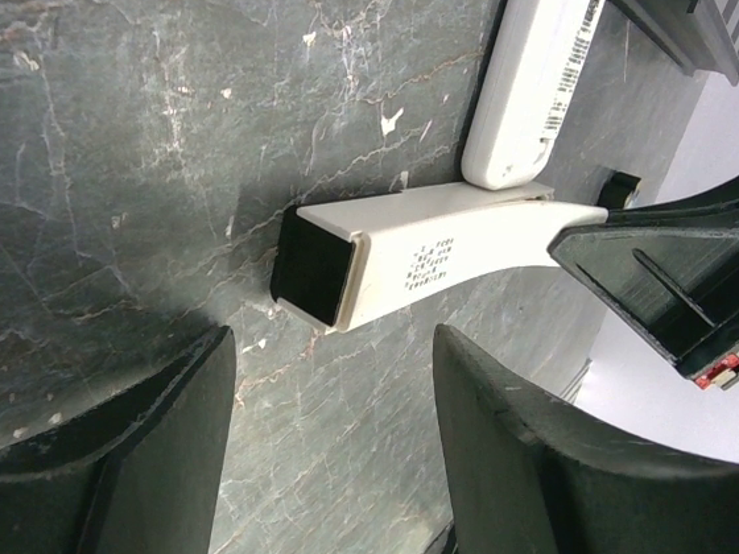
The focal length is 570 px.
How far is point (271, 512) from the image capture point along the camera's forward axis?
215mm

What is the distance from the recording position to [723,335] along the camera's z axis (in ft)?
0.810

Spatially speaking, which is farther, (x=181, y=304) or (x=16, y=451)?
(x=181, y=304)

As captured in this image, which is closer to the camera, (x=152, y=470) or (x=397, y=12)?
(x=152, y=470)

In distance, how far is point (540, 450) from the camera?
0.074 m

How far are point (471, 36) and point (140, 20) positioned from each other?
0.123 meters

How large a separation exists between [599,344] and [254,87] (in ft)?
2.545

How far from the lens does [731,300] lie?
249mm

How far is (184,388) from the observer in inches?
3.89

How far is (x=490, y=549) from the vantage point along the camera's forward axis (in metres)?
0.095

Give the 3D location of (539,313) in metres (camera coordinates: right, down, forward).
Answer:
(0.126, 0.027, 0.433)

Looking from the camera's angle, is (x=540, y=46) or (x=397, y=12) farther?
(x=540, y=46)

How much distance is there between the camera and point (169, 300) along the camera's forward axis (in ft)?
0.424

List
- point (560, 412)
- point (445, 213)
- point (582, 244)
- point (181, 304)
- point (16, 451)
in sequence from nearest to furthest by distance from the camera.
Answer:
point (16, 451) → point (560, 412) → point (181, 304) → point (445, 213) → point (582, 244)

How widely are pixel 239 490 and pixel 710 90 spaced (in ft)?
2.257

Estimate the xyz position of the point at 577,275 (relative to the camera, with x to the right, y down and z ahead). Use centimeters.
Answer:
(8.8, -0.1, 24.8)

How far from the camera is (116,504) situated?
6.7 cm

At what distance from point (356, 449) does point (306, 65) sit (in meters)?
0.178

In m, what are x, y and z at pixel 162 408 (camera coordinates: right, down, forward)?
(-0.033, 0.021, 0.089)

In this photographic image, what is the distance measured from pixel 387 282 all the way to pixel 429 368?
0.142m

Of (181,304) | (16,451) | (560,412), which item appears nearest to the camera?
(16,451)

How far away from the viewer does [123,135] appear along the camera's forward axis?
102 millimetres

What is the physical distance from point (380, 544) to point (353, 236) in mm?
273
